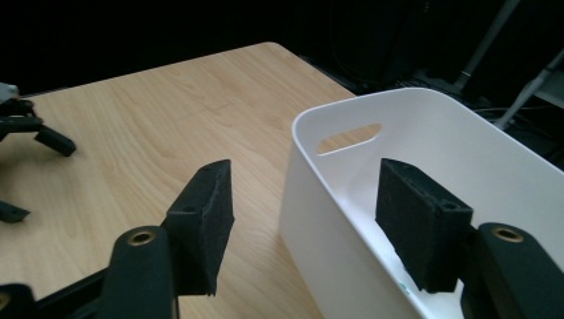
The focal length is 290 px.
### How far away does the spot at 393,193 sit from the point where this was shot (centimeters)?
9.1 cm

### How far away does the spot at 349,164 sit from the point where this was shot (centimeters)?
31.9 cm

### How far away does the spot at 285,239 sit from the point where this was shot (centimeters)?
29.1 cm

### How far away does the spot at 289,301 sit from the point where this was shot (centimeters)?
27.0 cm

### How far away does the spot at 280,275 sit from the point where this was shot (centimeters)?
28.5 cm

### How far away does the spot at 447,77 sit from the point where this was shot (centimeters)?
195.2 cm

